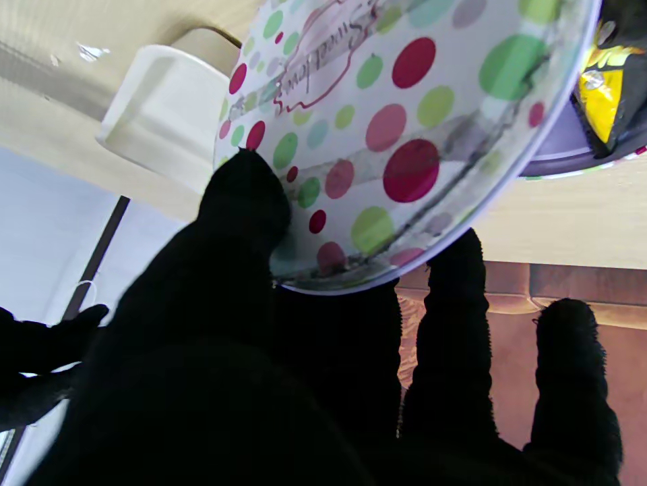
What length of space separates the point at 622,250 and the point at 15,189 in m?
1.117

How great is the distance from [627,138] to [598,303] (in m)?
0.557

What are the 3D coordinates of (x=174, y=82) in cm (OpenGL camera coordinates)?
(-13.2, 14.2, -32.6)

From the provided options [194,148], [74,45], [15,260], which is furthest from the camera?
[15,260]

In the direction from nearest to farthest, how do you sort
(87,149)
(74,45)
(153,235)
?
1. (74,45)
2. (87,149)
3. (153,235)

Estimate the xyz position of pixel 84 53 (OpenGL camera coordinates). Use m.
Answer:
(-0.220, 0.174, -0.338)

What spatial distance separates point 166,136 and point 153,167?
56 mm

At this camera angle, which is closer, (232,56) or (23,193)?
(232,56)

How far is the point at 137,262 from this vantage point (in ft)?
3.233

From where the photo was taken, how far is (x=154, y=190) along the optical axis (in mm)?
744

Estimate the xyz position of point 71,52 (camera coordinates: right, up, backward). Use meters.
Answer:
(-0.234, 0.176, -0.342)

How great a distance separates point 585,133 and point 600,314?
1.799 ft

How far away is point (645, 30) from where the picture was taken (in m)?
0.126

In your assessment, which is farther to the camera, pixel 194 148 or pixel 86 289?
pixel 86 289

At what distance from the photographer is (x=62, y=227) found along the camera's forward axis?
0.880 m

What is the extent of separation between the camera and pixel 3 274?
2.625 feet

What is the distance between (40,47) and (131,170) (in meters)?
0.320

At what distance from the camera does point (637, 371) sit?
1.744ft

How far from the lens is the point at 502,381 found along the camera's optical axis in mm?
690

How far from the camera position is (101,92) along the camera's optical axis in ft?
1.321

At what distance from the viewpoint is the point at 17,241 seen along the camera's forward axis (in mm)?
820

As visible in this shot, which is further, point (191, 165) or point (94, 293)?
point (94, 293)

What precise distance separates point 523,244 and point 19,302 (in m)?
1.003
